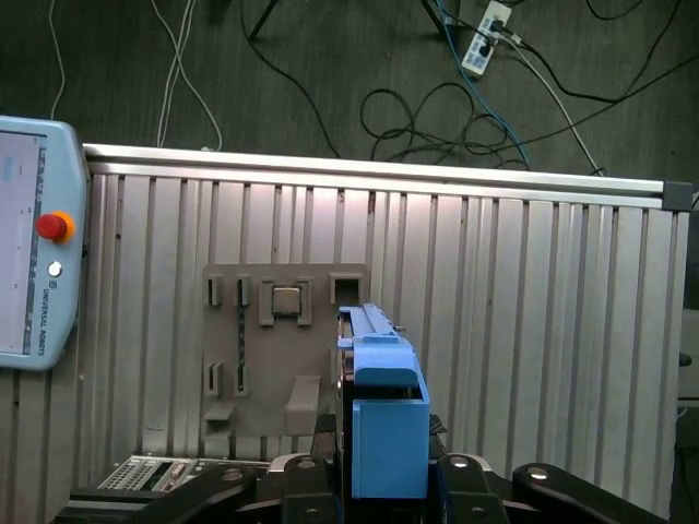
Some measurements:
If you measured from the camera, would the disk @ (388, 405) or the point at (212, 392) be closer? disk @ (388, 405)
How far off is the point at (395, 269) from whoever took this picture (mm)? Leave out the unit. 559
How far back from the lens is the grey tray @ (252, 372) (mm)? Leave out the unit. 547
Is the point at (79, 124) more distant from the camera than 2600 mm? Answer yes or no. no
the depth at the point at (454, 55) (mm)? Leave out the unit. 1384
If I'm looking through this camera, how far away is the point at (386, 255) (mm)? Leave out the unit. 559
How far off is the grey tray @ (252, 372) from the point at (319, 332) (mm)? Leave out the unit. 99
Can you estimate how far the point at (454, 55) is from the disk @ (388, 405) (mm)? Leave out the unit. 1496
